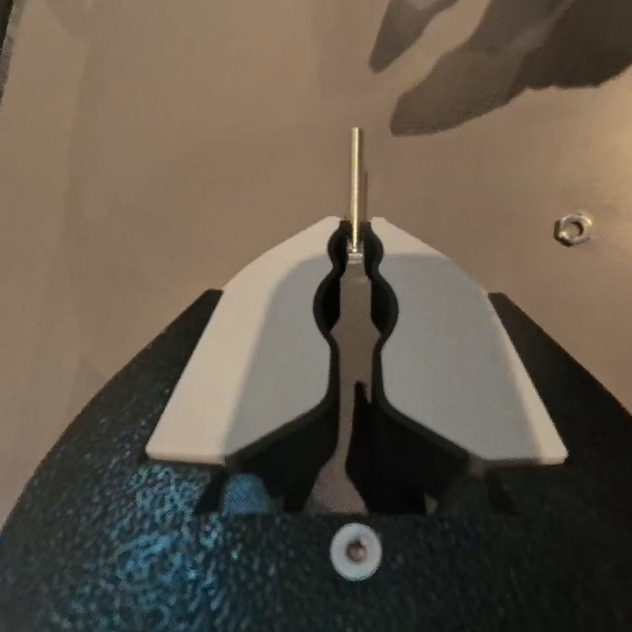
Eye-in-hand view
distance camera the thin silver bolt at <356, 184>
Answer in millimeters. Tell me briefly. Maybe 147 millimetres.
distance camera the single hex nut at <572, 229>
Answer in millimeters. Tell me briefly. Maybe 140 millimetres.
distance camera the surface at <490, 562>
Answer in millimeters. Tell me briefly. Maybe 52 millimetres.
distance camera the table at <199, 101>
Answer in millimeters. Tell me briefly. Maybe 207 millimetres.
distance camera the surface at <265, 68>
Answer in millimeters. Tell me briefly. Maybe 186 millimetres.
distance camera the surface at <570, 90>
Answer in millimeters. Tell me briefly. Maybe 131 millimetres.
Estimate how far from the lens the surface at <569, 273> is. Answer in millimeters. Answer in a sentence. I'd estimate 143 millimetres.
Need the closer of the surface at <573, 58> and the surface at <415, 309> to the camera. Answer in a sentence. The nearer one is the surface at <415, 309>.
